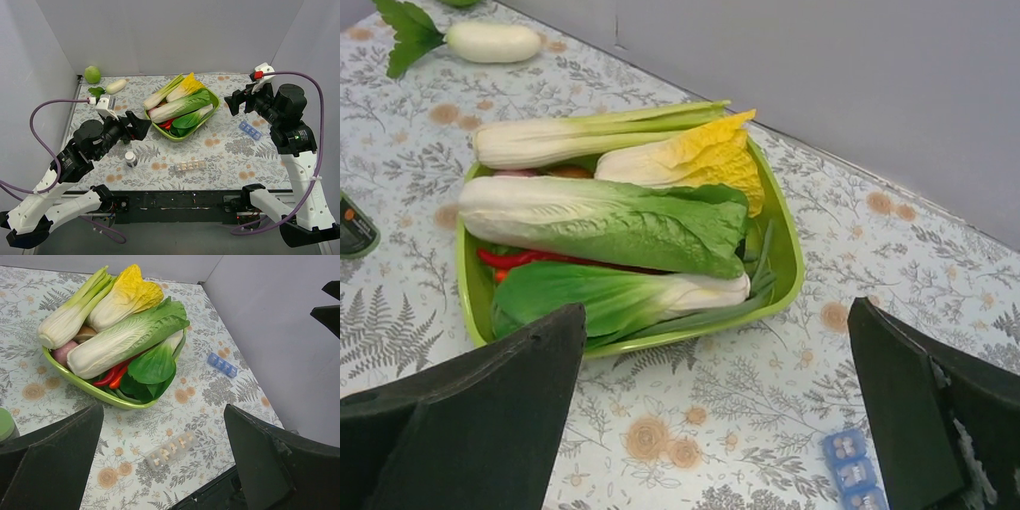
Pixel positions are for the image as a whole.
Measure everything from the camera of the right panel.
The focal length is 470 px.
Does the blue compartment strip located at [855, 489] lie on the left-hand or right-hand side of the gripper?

To grasp the blue compartment strip located at [855, 489], the jaws have to slide right.

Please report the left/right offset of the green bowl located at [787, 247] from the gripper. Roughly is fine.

The lateral move that lines the hand up with the green bowl located at [787, 247] is 7 cm right.

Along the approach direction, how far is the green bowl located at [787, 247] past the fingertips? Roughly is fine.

The axial distance from the jaws to the green bowl located at [787, 247] is 27 cm.

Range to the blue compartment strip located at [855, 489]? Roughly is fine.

Along the camera's viewing axis, the blue compartment strip located at [855, 489] is 47 cm out.

